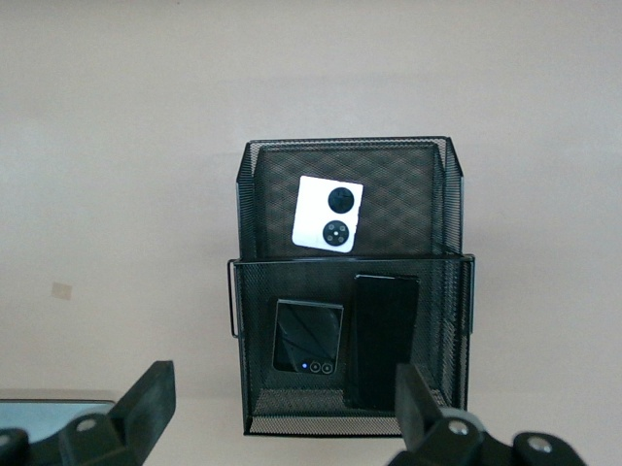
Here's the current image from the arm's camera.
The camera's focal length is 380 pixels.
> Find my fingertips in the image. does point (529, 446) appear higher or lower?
Lower
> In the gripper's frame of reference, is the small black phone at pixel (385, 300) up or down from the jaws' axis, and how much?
Down 0.042 meters
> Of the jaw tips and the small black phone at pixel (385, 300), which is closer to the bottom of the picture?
The jaw tips
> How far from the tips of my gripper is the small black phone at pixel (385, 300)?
Around 0.266 meters
